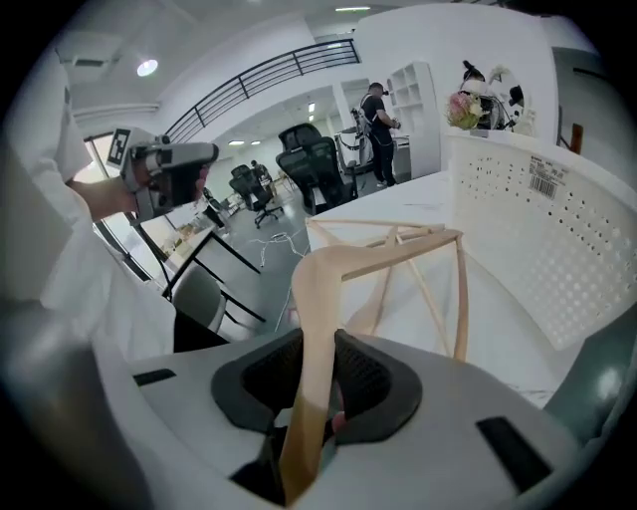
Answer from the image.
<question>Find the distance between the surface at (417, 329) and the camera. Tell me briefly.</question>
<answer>Close to 7.5 inches.</answer>
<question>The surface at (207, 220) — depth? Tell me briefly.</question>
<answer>It's roughly 149.4 inches from the lens.</answer>
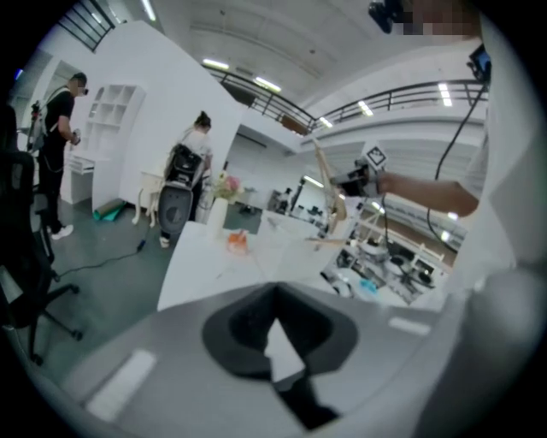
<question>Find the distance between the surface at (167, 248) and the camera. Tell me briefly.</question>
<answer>Close to 49.7 inches.</answer>
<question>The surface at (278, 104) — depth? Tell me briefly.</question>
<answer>It's roughly 133.3 inches from the lens.</answer>
